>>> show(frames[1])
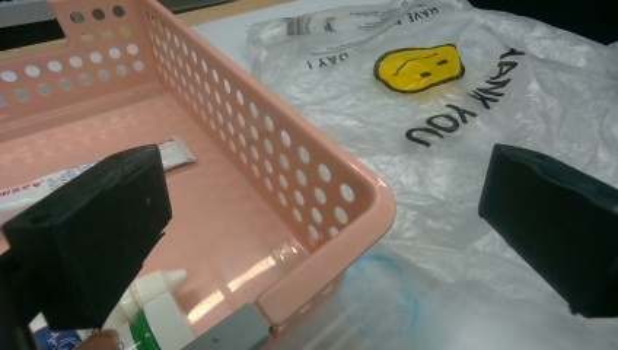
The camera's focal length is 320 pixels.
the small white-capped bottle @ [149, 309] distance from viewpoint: 13.5 centimeters.
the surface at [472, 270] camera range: 19.2 centimeters.
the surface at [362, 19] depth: 43.4 centimeters.
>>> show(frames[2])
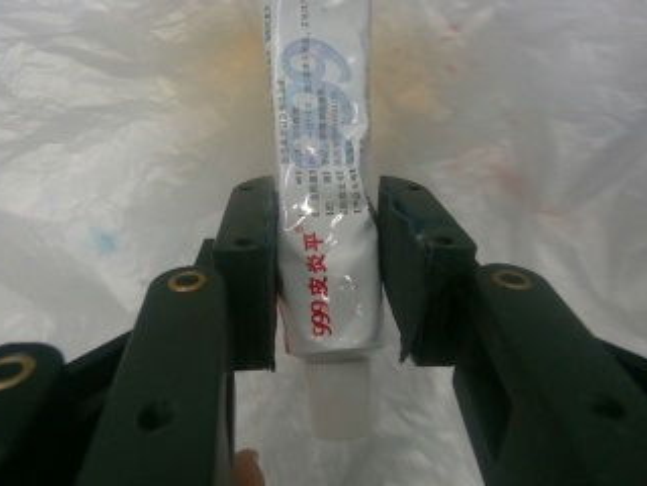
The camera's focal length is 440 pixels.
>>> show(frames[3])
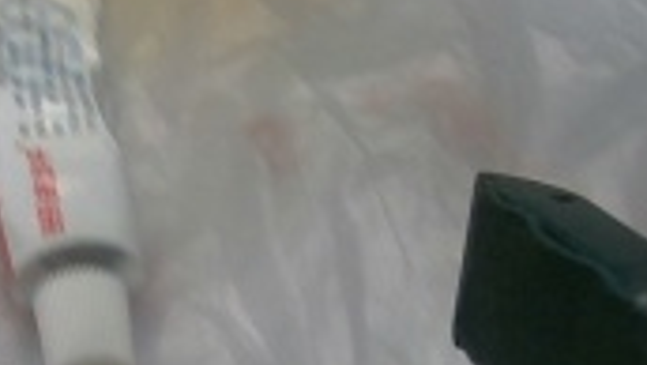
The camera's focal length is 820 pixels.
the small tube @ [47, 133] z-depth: 14.2 centimeters.
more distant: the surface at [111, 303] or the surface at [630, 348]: The surface at [111, 303].
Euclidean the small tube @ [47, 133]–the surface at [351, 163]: 6.1 centimeters.
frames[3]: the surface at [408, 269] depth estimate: 15.7 centimeters.
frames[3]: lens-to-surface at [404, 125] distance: 17.9 centimeters.
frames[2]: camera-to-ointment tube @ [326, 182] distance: 9.3 centimeters.
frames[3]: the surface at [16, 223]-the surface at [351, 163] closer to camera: The surface at [16, 223].
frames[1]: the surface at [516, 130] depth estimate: 28.8 centimeters.
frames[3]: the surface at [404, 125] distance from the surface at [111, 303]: 8.0 centimeters.
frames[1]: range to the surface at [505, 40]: 41.1 centimeters.
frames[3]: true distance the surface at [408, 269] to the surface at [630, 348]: 7.6 centimeters.
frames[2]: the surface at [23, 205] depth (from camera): 15.0 centimeters.
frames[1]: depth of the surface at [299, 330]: 16.4 centimeters.
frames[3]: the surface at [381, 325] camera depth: 14.8 centimeters.
